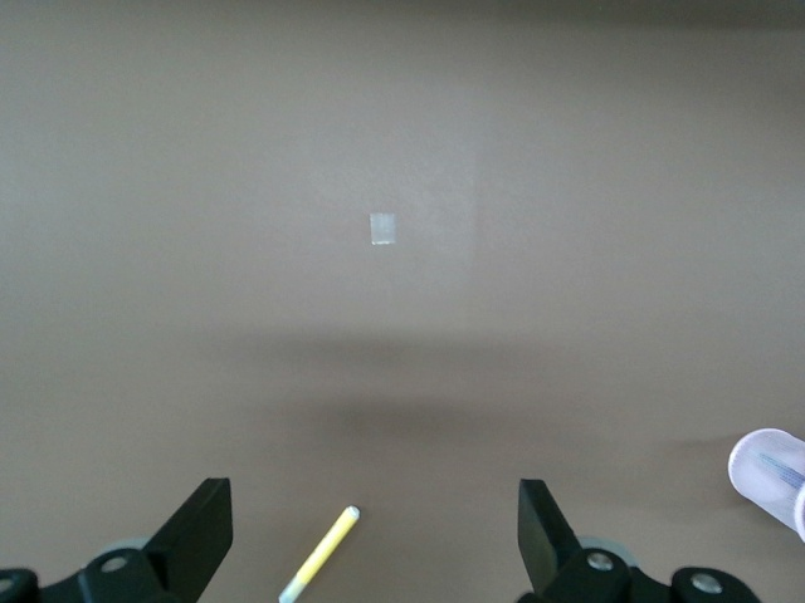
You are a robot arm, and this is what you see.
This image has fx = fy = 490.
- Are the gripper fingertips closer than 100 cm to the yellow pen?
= Yep.
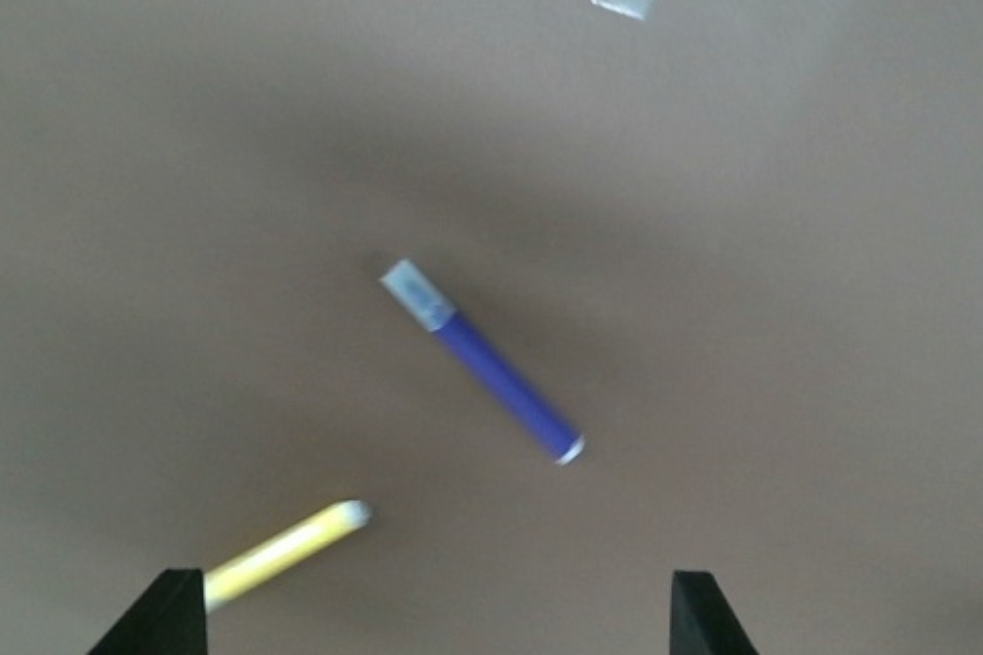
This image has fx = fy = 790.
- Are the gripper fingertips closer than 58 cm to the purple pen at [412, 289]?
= Yep.
